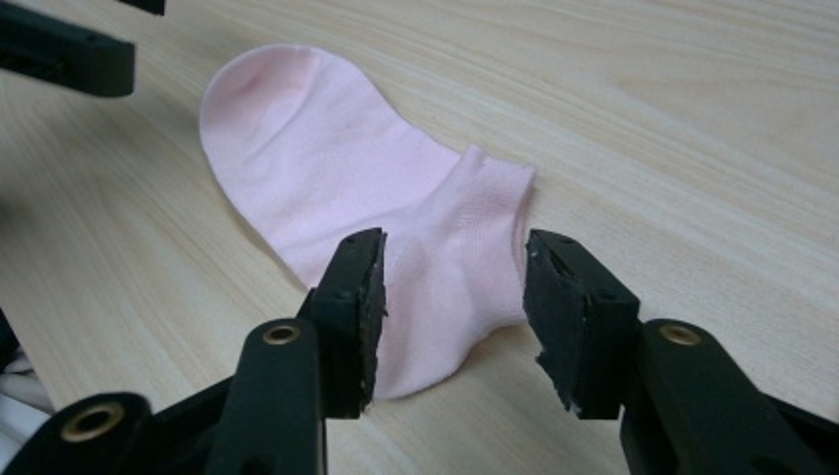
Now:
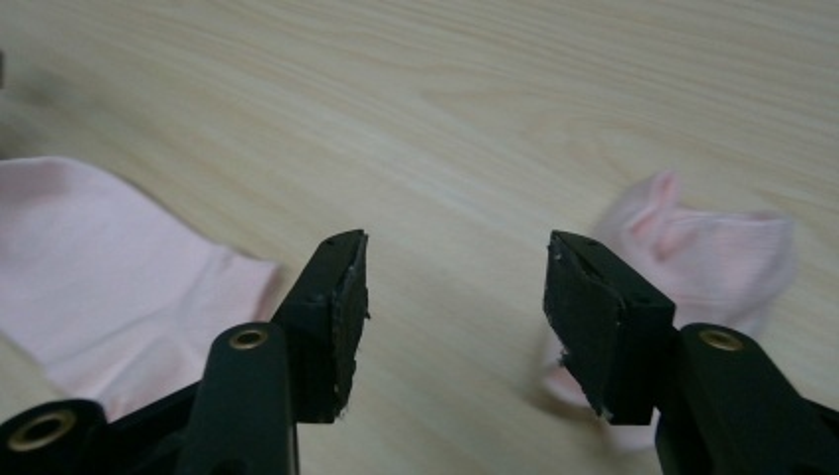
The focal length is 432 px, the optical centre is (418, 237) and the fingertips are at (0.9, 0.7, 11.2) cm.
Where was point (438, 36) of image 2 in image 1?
[629, 9]
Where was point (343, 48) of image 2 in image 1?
[505, 24]
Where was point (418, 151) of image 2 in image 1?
[618, 155]
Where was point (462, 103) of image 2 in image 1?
[673, 95]
